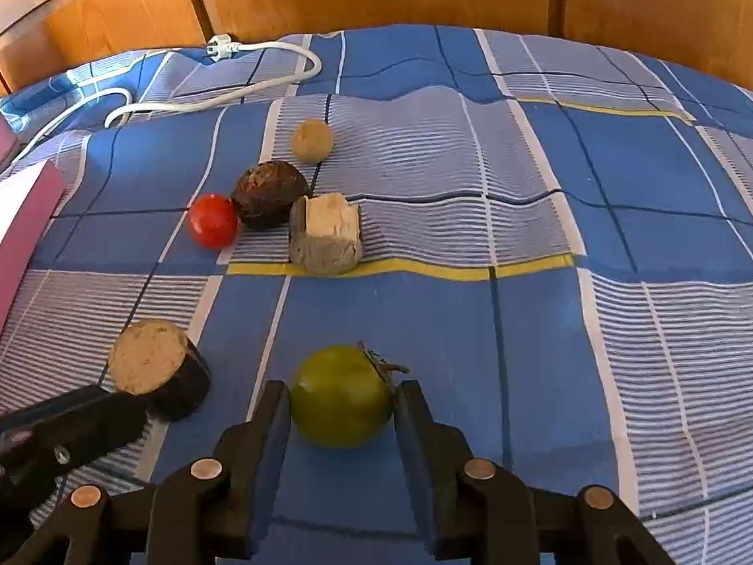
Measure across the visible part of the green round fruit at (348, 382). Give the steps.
Physical span ≈ 3.4 cm
Endpoints: (321, 447), (363, 347)
Apparent span = √((363 − 321)² + (447 − 347)²) = 108 px
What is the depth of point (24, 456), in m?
0.07
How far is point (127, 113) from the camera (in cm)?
28.4
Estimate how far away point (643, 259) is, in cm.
15.9
